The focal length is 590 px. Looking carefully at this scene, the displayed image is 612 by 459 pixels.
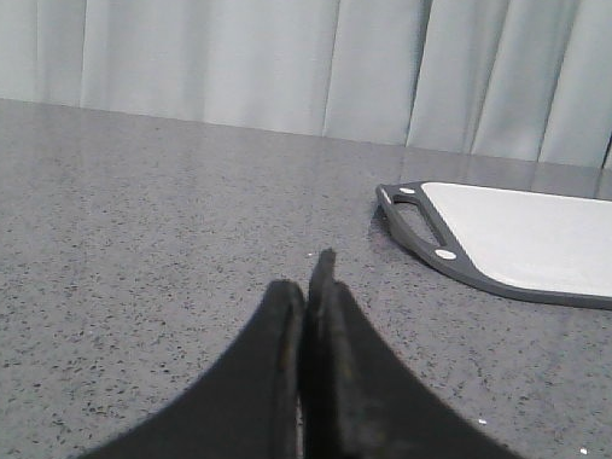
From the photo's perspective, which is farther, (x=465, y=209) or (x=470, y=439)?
(x=465, y=209)

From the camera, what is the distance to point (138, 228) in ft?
1.410

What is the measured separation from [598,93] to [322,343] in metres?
0.818

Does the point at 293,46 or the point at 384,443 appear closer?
the point at 384,443

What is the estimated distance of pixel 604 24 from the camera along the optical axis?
749mm

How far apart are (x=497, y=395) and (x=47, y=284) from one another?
25.0cm

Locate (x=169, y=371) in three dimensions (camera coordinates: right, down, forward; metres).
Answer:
(-0.063, 0.065, 0.282)

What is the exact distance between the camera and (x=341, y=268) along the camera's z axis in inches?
16.07

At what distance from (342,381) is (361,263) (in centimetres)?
34.3

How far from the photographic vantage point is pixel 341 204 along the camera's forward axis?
0.534 metres

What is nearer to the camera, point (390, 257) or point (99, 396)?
point (99, 396)

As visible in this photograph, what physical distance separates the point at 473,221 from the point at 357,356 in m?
0.456

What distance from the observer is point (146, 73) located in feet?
2.478

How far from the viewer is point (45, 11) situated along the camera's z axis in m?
0.718

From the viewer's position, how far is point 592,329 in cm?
37.2

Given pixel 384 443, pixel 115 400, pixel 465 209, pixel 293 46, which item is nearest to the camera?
pixel 384 443

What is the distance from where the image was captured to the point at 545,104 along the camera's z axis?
0.802 metres

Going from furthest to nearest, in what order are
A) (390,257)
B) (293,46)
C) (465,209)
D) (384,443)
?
(293,46)
(465,209)
(390,257)
(384,443)

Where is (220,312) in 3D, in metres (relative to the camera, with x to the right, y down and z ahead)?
(-0.048, 0.046, 0.336)

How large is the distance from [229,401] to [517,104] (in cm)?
80.3

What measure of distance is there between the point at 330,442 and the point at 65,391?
219 mm

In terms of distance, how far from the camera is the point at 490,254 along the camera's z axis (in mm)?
450

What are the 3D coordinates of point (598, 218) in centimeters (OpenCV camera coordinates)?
(28.2, -1.1, 57.2)
